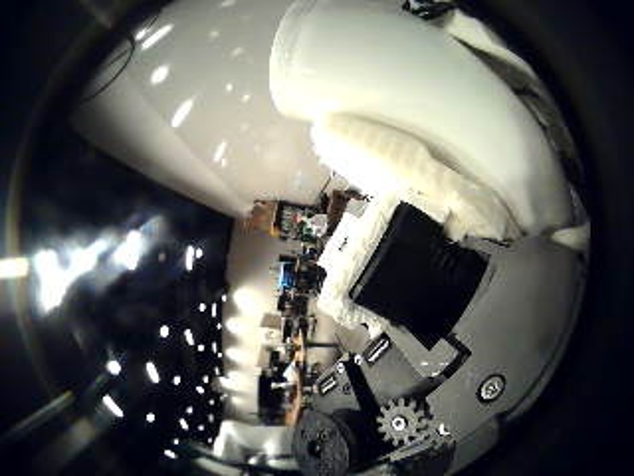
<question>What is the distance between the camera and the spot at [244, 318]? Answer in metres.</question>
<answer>5.76 metres</answer>
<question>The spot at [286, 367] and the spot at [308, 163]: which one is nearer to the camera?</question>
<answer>The spot at [308, 163]</answer>
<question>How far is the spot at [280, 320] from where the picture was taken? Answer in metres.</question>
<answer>5.62 metres</answer>
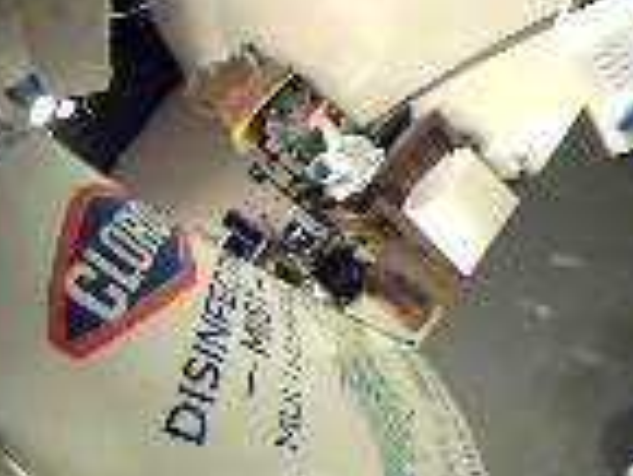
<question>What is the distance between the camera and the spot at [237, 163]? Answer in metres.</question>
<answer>5.98 metres</answer>
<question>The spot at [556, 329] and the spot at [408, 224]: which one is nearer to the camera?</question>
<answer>The spot at [556, 329]</answer>
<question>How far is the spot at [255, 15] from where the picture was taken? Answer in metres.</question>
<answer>1.76 metres</answer>
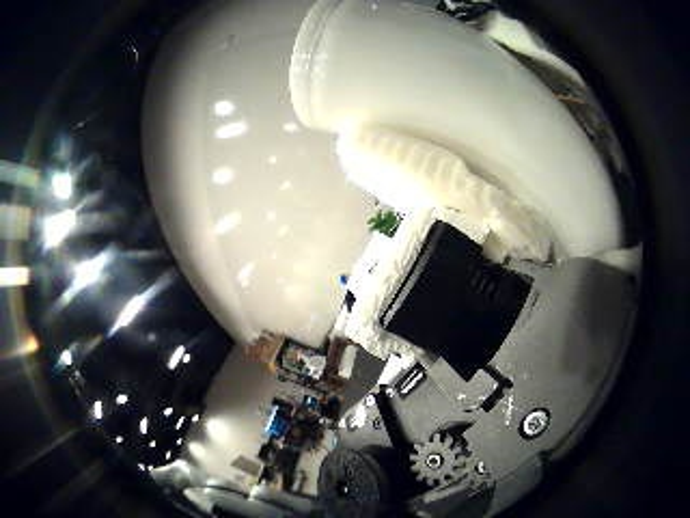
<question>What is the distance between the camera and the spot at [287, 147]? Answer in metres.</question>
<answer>0.68 metres</answer>
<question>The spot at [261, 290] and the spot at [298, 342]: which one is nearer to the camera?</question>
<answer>The spot at [261, 290]</answer>
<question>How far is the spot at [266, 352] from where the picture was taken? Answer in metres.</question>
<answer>2.08 metres</answer>
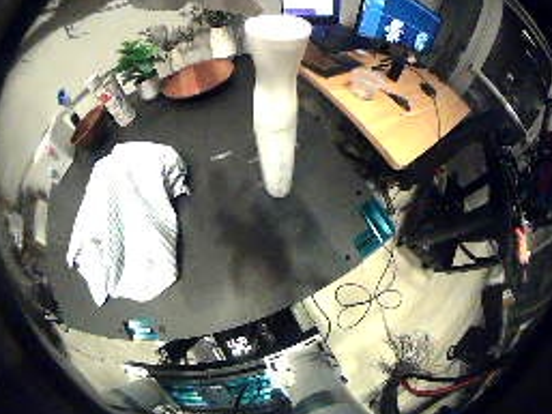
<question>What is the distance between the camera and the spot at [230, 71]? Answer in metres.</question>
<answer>0.40 metres</answer>
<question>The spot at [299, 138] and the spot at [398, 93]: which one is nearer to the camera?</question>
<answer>The spot at [299, 138]</answer>
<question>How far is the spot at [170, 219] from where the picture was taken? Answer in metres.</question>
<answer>0.28 metres</answer>
